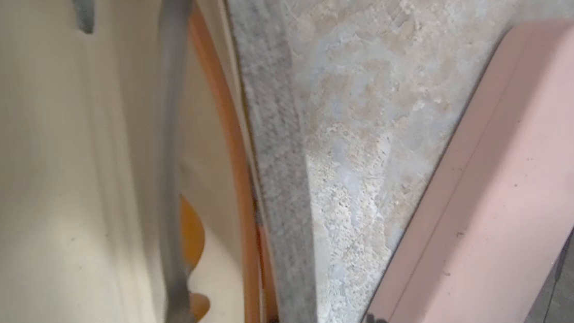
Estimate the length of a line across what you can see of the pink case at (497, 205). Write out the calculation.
Actual span ≈ 6.3 cm
Edge pixels: (434, 173), (564, 240)
Span in pixels = √((564 - 434)² + (240 - 173)²) = 146 px
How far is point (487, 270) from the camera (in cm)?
13.3
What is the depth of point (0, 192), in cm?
8.6
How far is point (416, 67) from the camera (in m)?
0.130
